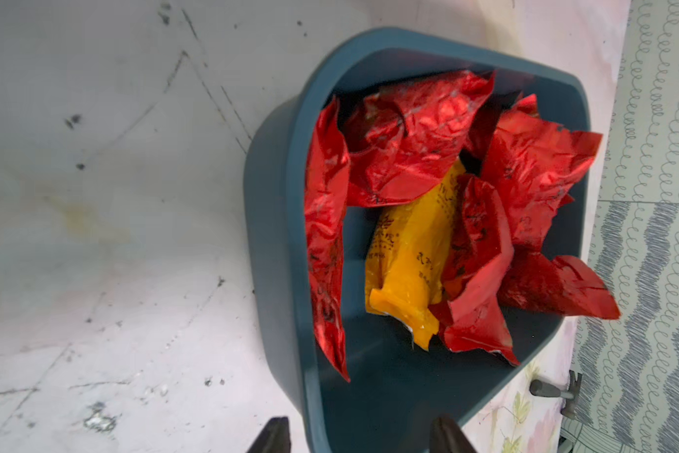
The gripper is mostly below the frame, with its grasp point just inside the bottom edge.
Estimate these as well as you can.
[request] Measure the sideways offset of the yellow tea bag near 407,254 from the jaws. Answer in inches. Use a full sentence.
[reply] The side-to-side move that centers the gripper on the yellow tea bag near 407,254 is 1.0 inches right.
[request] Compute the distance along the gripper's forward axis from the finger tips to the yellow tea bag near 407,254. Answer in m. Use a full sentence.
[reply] The axial distance from the jaws to the yellow tea bag near 407,254 is 0.091 meters.
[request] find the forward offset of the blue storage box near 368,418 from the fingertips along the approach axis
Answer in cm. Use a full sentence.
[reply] Looking down the gripper's axis, the fingertips are behind the blue storage box near 368,418 by 4.9 centimeters.
